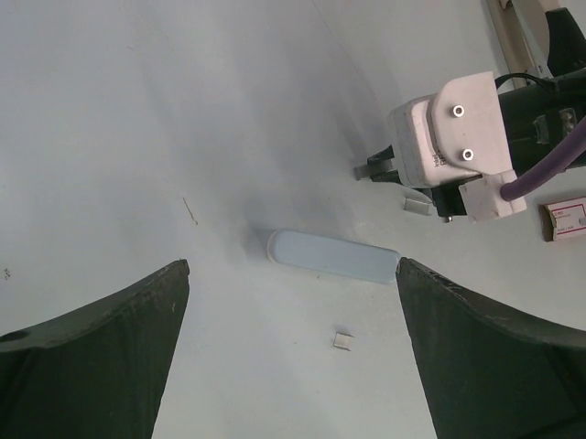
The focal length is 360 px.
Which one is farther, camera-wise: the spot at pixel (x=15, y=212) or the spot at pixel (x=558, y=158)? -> the spot at pixel (x=15, y=212)
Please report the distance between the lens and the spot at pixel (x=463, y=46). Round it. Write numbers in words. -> thirty-seven centimetres
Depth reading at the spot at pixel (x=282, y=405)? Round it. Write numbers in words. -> thirty centimetres
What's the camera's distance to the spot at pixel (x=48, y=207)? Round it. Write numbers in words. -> twenty-seven centimetres
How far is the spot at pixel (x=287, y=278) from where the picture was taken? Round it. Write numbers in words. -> thirty-one centimetres
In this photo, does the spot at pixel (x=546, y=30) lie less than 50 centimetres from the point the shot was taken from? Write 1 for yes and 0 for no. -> 1
